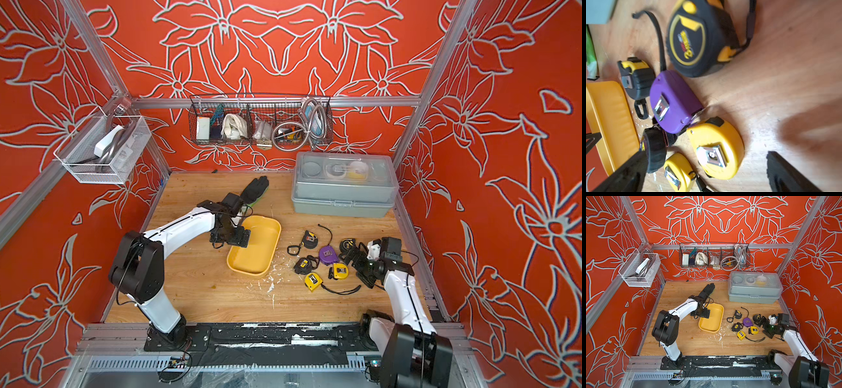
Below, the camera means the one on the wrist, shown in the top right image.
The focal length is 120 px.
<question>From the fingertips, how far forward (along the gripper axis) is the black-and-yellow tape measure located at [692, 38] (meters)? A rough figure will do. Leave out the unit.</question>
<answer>0.04</answer>
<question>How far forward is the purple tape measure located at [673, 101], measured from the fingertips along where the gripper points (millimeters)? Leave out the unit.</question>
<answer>58</answer>
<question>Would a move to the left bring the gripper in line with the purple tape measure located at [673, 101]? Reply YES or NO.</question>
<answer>YES</answer>
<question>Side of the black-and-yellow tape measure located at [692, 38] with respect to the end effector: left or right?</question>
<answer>left</answer>
